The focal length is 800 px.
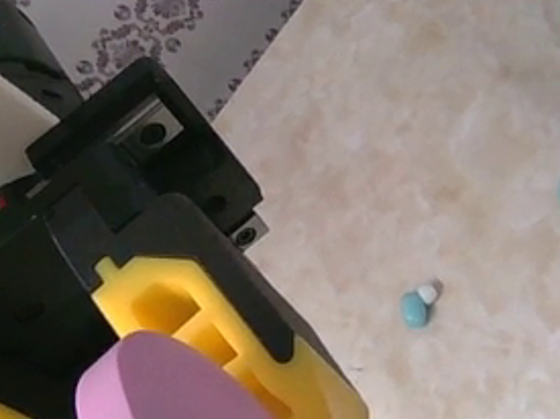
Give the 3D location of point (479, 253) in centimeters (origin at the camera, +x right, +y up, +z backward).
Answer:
(11.5, -2.5, -45.7)

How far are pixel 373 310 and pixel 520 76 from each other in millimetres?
170

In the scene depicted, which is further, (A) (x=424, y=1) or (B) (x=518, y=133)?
(A) (x=424, y=1)

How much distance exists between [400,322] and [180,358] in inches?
14.90

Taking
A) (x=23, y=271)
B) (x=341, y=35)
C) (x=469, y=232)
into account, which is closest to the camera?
(x=23, y=271)

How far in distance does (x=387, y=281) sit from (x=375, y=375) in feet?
0.192

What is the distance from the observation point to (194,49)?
0.749m

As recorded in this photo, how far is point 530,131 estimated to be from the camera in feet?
1.521

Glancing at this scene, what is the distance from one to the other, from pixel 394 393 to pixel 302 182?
191 mm

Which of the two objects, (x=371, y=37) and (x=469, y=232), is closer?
(x=469, y=232)

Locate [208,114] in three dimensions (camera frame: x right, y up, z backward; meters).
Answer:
(-0.069, 0.093, -0.791)

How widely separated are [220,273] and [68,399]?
2.42 inches

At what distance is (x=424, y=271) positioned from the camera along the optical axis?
0.481m

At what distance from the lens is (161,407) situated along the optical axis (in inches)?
3.98

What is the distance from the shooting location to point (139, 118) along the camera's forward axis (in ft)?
0.557

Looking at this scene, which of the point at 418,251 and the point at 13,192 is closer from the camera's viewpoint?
the point at 13,192

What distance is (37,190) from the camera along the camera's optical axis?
168mm

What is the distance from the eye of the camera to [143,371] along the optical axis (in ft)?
0.344

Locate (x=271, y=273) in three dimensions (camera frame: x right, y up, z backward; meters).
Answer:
(-0.005, -0.046, -0.582)

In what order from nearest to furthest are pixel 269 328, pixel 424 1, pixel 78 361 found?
pixel 269 328
pixel 78 361
pixel 424 1

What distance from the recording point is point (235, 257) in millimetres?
147

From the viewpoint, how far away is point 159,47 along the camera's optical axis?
736mm

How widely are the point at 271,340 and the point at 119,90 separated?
6.5 cm
